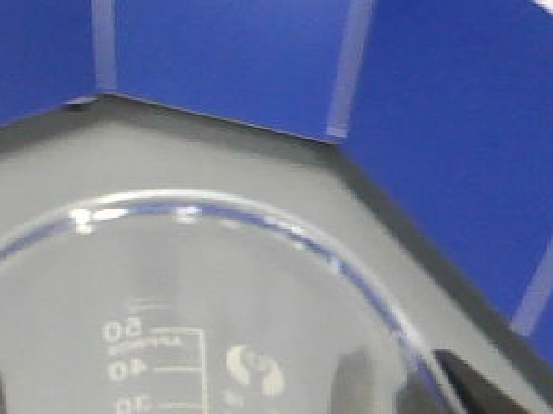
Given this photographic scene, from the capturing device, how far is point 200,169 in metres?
1.469

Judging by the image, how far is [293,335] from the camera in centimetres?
12.1

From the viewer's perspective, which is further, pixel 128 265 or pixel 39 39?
pixel 39 39

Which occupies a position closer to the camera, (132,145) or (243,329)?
(243,329)

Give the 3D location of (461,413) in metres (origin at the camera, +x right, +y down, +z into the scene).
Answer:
(0.019, 0.022, 0.101)

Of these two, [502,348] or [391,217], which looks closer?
[502,348]

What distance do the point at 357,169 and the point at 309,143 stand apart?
0.092m

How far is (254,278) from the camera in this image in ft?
0.398

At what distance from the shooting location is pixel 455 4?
1091mm

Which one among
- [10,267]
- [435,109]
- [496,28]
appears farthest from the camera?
[435,109]

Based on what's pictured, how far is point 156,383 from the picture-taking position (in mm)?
124

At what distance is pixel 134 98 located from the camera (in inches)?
57.18

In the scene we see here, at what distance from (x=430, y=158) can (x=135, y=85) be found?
47.7 cm

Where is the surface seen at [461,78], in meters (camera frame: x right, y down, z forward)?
(0.220, -0.155, 1.135)

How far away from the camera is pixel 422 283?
1.361m

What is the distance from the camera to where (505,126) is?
1102mm

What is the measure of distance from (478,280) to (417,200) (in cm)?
13.6

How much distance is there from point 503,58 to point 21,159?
77.0 cm

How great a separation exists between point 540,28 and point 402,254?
1.570ft

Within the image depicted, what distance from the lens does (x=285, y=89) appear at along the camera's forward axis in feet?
4.499

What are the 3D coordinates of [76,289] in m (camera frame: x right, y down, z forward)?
(-0.026, 0.011, 0.120)

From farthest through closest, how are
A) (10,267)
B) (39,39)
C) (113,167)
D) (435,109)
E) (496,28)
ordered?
(113,167) > (39,39) > (435,109) > (496,28) > (10,267)

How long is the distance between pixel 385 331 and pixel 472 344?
121.3cm
